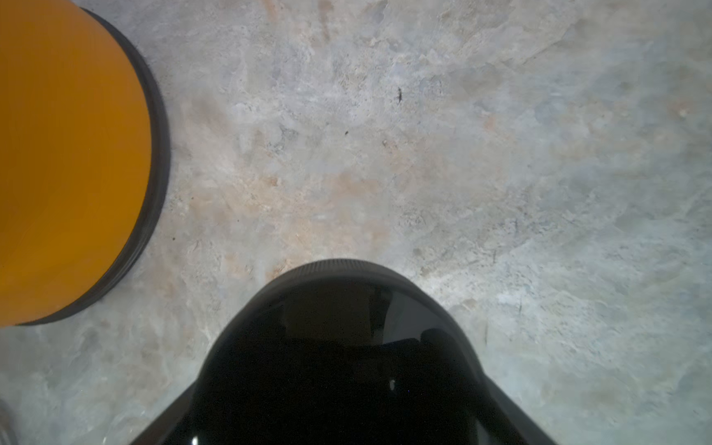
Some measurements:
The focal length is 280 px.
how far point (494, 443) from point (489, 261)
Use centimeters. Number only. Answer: 11.3
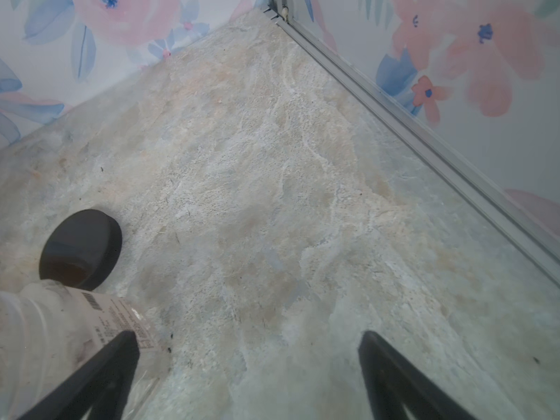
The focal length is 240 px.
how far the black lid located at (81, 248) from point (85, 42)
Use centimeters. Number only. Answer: 30.3
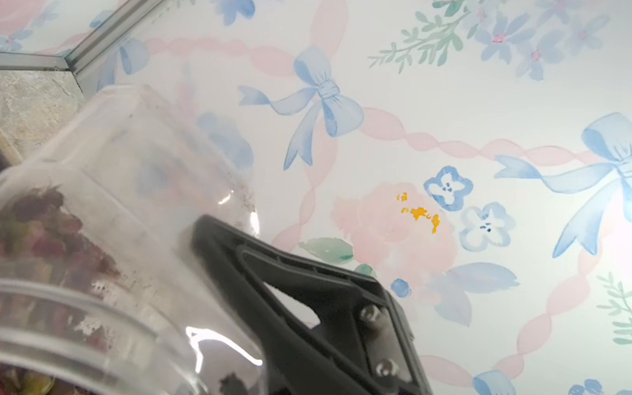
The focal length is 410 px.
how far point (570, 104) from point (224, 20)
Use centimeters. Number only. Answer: 50.7
